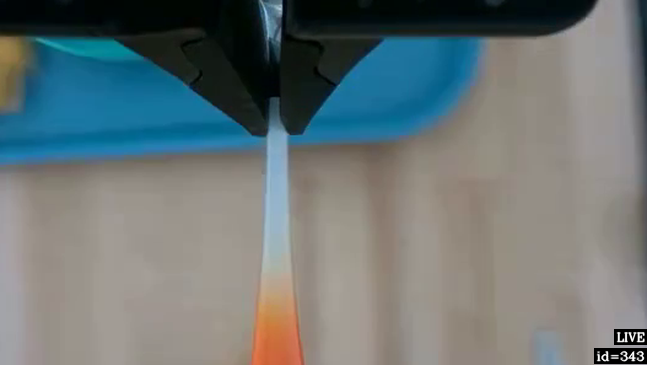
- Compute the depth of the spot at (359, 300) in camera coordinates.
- The spot at (359, 300) has a depth from the camera of 26.2 centimeters.
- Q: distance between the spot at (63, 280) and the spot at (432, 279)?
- distance from the spot at (63, 280) to the spot at (432, 279) is roughly 24.7 centimeters
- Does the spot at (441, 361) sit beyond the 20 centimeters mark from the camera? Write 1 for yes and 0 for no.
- 1
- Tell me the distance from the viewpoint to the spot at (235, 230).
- The depth of the spot at (235, 230) is 26.5 centimeters.
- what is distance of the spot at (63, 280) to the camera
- The spot at (63, 280) is at a depth of 26.2 centimeters.
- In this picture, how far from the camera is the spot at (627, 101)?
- The depth of the spot at (627, 101) is 27.3 centimeters.
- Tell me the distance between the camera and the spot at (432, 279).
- The camera sees the spot at (432, 279) at a depth of 26.4 centimeters.
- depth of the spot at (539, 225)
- The z-distance from the camera to the spot at (539, 225) is 26.6 centimeters.
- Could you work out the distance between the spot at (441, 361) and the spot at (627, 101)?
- A straight line from the spot at (441, 361) to the spot at (627, 101) would be 21.8 centimeters long.
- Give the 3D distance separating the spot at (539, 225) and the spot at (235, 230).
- A straight line from the spot at (539, 225) to the spot at (235, 230) would be 20.4 centimeters long.
